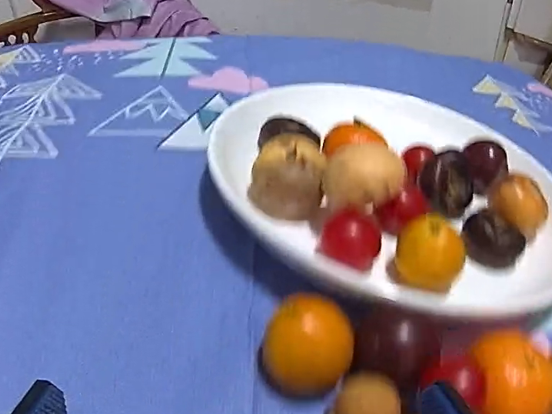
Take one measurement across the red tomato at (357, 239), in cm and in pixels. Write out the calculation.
Real size ≈ 3.1 cm
Endpoints: (324, 224), (380, 249)
Size in pixels = sqrt((380 - 324)^2 + (249 - 224)^2) = 61 px
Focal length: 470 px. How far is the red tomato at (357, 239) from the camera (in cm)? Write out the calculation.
Distance from the camera = focal length * real size / size in pixels = 470 * 3.1 / 61 = 23.9 cm
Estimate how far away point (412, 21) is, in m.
1.29
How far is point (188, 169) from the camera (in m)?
0.32
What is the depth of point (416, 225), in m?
0.22
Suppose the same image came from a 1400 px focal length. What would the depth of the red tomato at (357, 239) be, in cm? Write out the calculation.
Distance from the camera = focal length * real size / size in pixels = 1400 * 3.1 / 61 = 71.1 cm
